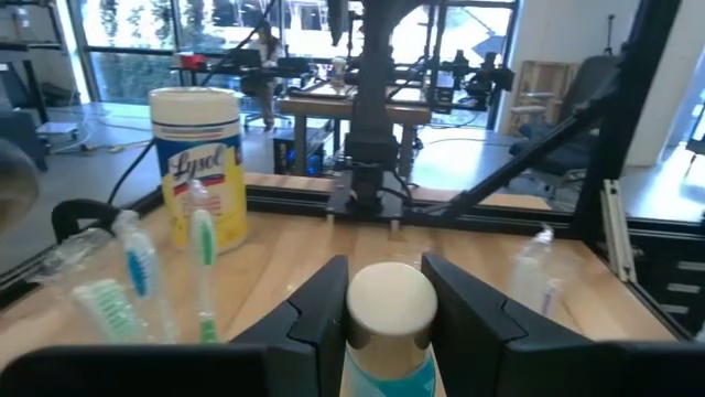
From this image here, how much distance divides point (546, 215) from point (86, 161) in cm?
392.8

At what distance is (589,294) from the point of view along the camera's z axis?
0.452m

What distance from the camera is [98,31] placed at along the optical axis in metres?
4.557

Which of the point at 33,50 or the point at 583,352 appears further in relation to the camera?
the point at 33,50

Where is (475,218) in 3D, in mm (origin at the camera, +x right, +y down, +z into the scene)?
(202, 28, 597)

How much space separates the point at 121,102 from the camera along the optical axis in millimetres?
4842

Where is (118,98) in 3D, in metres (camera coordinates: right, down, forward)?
(-3.236, -1.411, 4.836)

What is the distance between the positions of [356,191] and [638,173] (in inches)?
163.27

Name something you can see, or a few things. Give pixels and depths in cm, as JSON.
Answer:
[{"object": "white cap", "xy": [391, 303], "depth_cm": 8.8}]

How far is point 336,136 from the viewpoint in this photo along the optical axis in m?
2.844

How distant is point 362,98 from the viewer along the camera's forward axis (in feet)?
1.796

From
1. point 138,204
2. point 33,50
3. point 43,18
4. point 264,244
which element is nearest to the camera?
point 264,244

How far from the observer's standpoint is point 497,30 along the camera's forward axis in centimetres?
414.0

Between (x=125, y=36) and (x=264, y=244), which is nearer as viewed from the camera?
(x=264, y=244)

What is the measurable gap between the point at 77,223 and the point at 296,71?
3.506 m

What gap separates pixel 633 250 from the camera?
0.574 meters

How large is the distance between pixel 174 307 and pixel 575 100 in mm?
2836

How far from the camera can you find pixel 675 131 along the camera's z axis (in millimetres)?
3591
